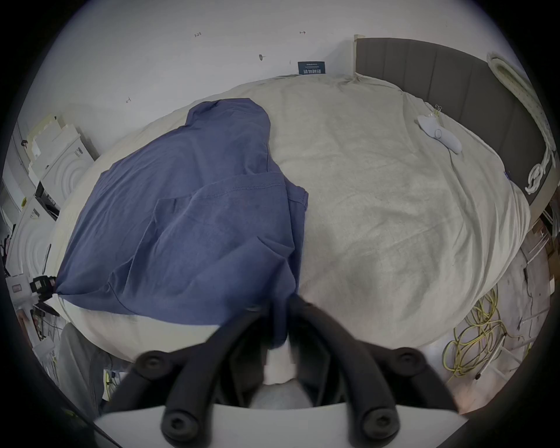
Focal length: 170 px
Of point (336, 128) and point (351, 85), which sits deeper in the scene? Point (351, 85).
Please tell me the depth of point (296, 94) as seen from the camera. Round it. 16 inches.
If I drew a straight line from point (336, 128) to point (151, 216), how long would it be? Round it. 14 inches.
